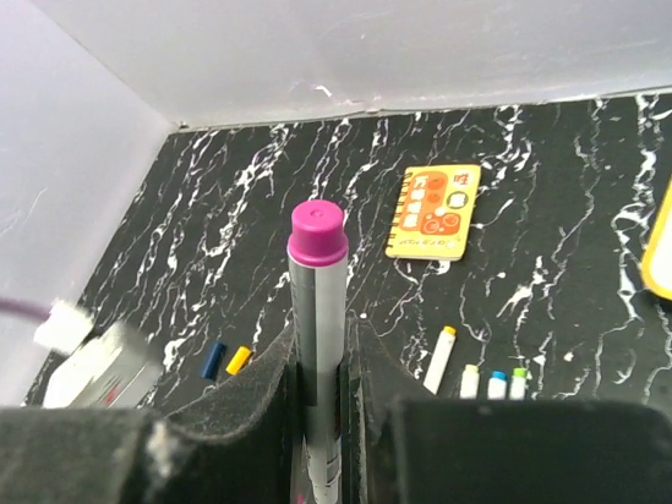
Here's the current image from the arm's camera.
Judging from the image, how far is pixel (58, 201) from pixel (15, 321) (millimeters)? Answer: It's about 186 millimeters.
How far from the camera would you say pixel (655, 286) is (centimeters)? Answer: About 32.1 centimeters from the camera.
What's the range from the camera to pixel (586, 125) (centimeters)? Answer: Depth: 44.5 centimeters.
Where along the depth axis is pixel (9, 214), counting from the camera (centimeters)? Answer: The camera is 69.1 centimeters from pixel (9, 214).
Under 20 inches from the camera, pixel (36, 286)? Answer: No.
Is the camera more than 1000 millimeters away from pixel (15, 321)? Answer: No.
